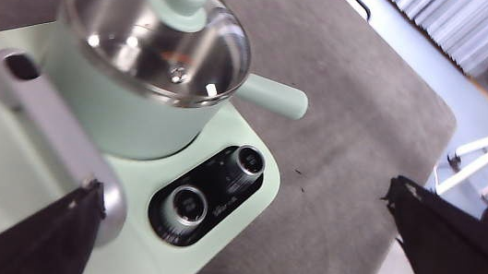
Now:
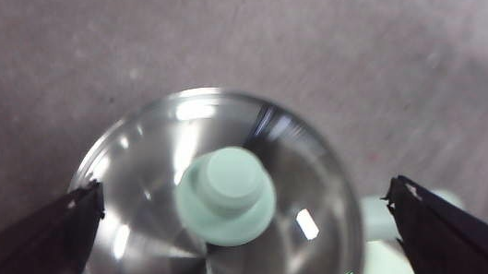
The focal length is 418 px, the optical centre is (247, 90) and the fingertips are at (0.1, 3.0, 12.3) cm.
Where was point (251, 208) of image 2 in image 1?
[193, 15]
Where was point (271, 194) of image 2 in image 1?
[205, 15]
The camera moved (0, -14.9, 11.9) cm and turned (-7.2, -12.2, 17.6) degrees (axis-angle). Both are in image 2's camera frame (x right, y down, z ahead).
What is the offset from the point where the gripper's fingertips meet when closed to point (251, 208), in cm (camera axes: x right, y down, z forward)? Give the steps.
Same point in image 1: (193, 15)
Lens distortion: small
Corrected for the turn = (193, 15) rotated by (7.2, 12.2, -17.6) degrees = (252, -32)
Disparity in y = -32 - 208 = -240 px
Pixels from centre = -32 - 90 = -122 px
Depth = (focal length · move down - pixels from centre · move ahead) / disparity = (418 · (-14.9) - (-122) · 11.9) / (-240) = (-6228.2 - (-1451.8)) / (-240) = -4776.4 / (-240) = 19.9 cm
Right of the camera = (x - centre x) · depth / focal length = (251 - 247) · 19.9 / 418 = 0.2 cm
Down from the camera = (y - centre y) · depth / focal length = (208 - 90) · 19.9 / 418 = 5.6 cm
Offset = (right, down, depth) - fingertips = (0.2, 5.6, 19.9) - (0.1, 3.0, 12.3) = (0.1, 2.6, 7.6) cm
Between the fingers? no
